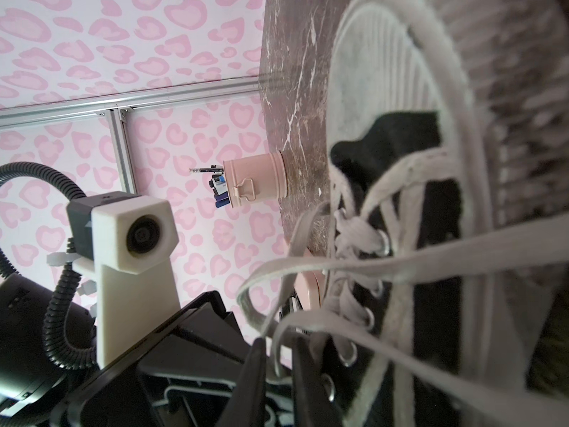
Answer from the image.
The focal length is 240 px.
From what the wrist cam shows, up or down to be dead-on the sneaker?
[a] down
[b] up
b
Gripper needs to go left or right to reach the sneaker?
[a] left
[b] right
b
